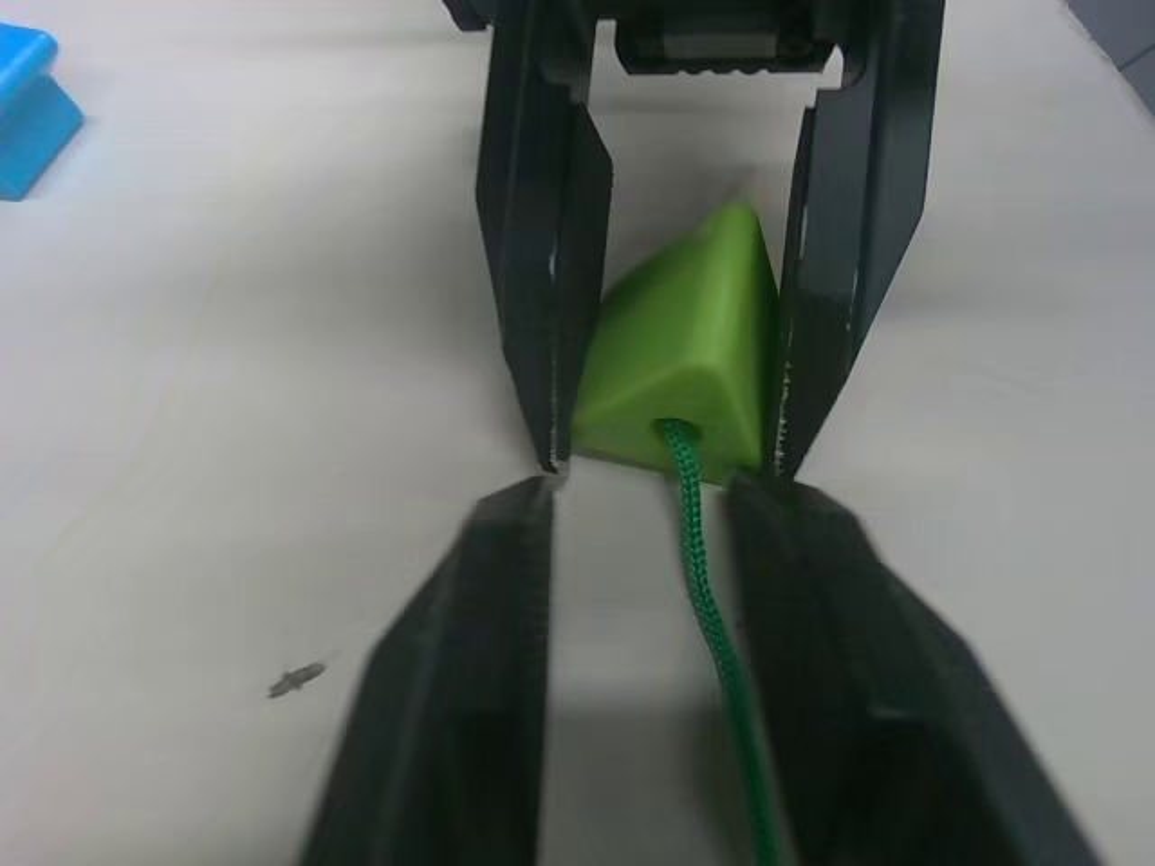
Question: What's the distance to the blue block at column 42, row 118 from the camera position? (in centimetres) Use a full sentence.
Answer: The depth of the blue block at column 42, row 118 is 15.1 cm.

Question: The length of the green block at column 683, row 325 is what? (in centimetres) Use a full sentence.
Answer: The true length of the green block at column 683, row 325, not its pixel size, is 3.8 cm.

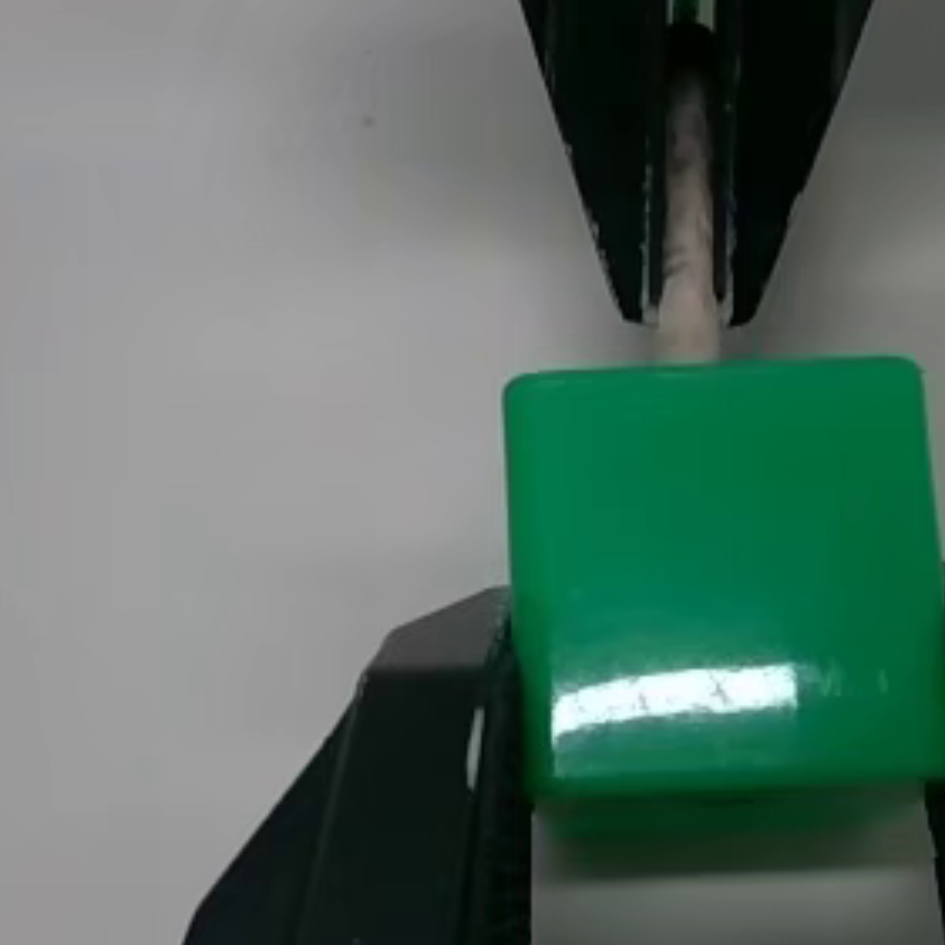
Question: What's the distance to the green block from the camera position? (in centimetres) Tell me briefly.
Answer: The depth of the green block is 8.3 cm.

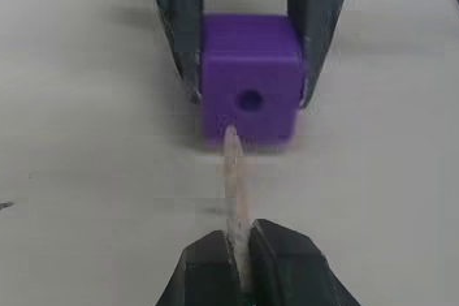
Question: What's the distance to the purple block from the camera position? (in centimetres) Tell me briefly.
Answer: The depth of the purple block is 14.2 cm.

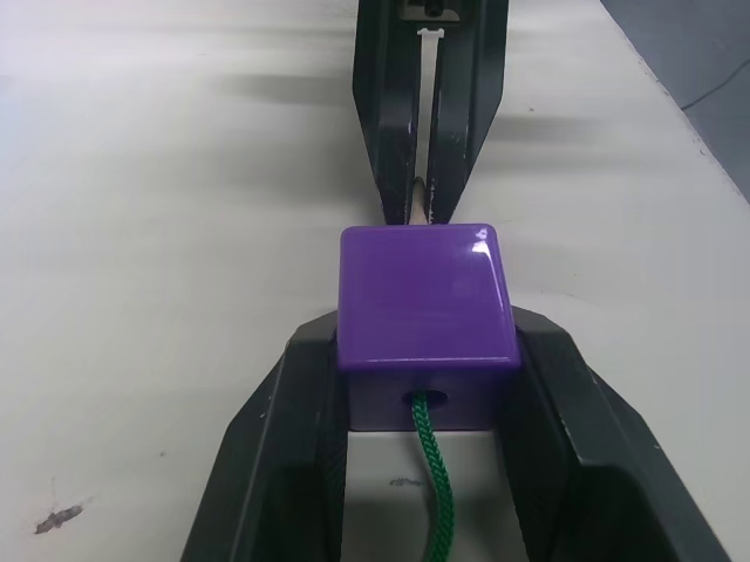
Question: What's the distance to the purple block from the camera position? (in centimetres) Tell me briefly.
Answer: The depth of the purple block is 7.7 cm.

